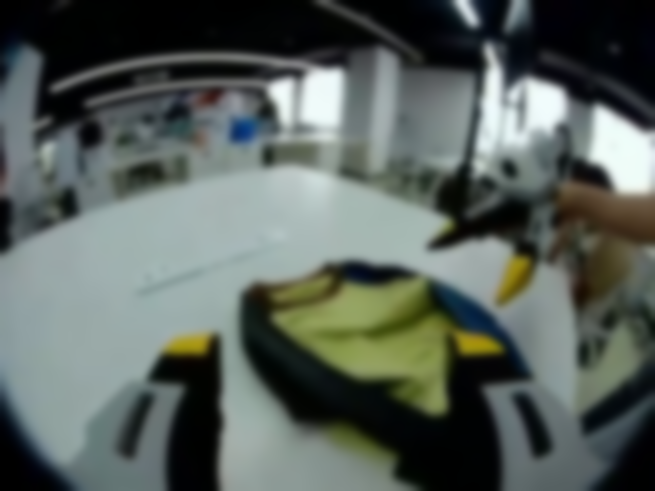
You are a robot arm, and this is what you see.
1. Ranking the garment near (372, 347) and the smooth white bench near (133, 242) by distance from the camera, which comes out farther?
The smooth white bench.
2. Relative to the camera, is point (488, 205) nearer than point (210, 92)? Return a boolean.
True
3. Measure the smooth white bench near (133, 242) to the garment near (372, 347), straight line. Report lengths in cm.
51.5 centimeters.
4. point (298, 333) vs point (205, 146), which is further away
Point (205, 146).
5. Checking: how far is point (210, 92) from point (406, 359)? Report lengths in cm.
639.7 centimeters.
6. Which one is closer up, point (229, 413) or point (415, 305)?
Point (229, 413).
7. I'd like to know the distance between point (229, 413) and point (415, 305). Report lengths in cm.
23.7 centimeters.
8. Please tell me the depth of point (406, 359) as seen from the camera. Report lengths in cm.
22.5 centimeters.
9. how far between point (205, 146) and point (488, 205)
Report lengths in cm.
236.5 centimeters.
